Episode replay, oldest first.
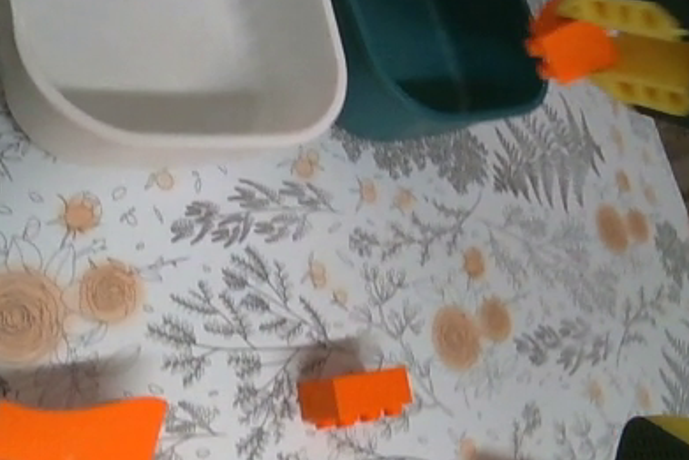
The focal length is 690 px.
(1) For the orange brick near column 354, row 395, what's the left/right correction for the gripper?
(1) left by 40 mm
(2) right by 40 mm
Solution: 2
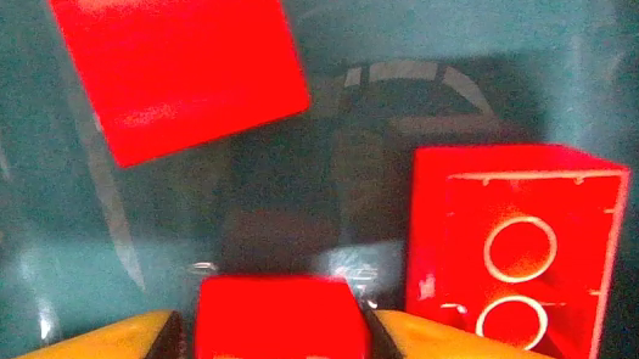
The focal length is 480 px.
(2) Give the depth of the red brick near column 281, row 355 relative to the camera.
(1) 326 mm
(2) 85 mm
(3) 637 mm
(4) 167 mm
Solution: 2
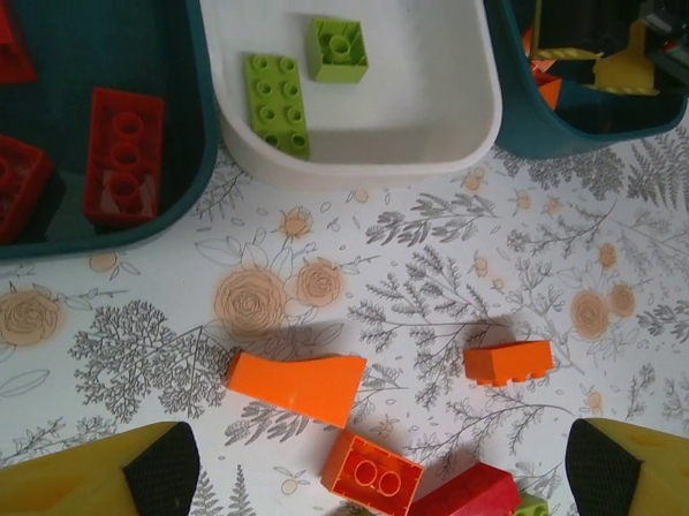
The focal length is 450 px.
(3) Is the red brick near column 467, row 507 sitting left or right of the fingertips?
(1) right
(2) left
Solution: 1
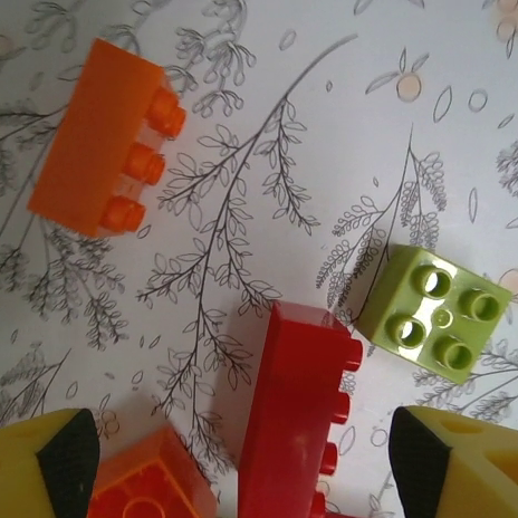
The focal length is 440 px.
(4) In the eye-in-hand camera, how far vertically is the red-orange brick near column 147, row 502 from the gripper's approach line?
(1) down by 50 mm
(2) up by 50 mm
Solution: 1
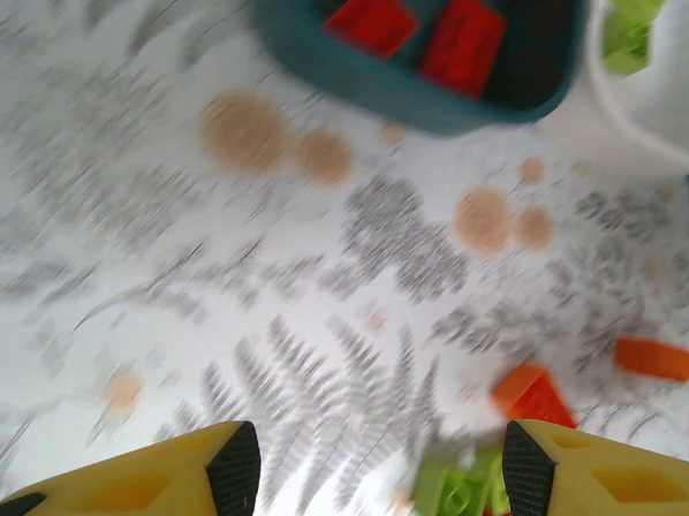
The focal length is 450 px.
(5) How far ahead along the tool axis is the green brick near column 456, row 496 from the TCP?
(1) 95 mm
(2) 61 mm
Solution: 1
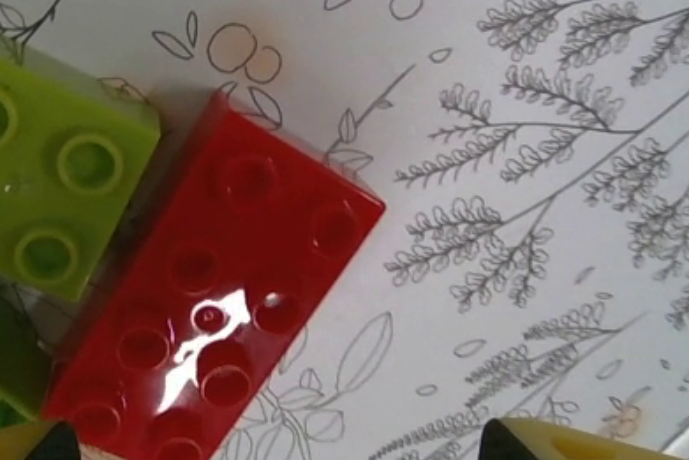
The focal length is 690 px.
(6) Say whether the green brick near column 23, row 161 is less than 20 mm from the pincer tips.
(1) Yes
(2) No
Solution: 2
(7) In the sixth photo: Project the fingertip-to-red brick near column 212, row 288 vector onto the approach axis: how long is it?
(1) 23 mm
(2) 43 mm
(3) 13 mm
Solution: 1
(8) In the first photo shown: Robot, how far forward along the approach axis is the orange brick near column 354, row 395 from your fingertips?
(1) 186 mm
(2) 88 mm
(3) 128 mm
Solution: 1
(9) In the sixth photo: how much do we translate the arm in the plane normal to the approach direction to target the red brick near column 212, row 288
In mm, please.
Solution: left by 11 mm and up by 11 mm
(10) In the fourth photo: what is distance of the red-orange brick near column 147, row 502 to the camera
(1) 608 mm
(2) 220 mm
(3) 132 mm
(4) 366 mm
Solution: 3
